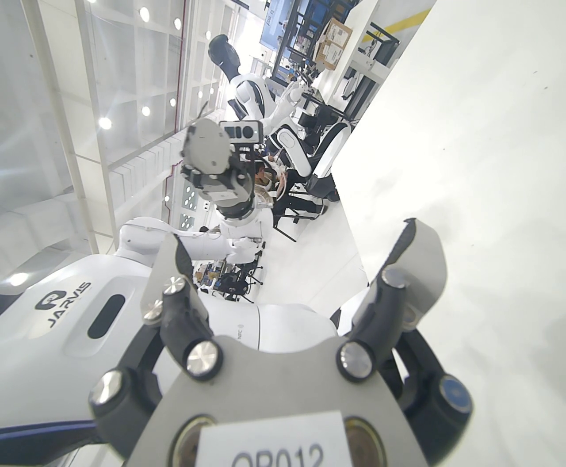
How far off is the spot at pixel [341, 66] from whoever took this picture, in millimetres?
approx. 1286 mm
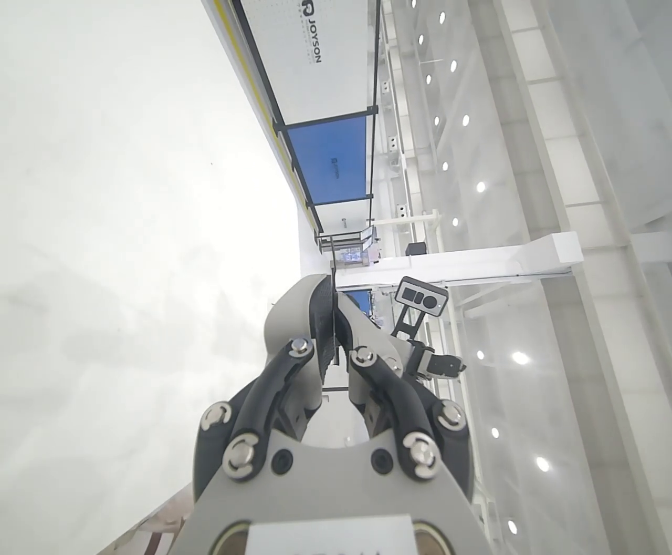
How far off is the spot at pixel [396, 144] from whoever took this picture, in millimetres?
approx. 5023 mm
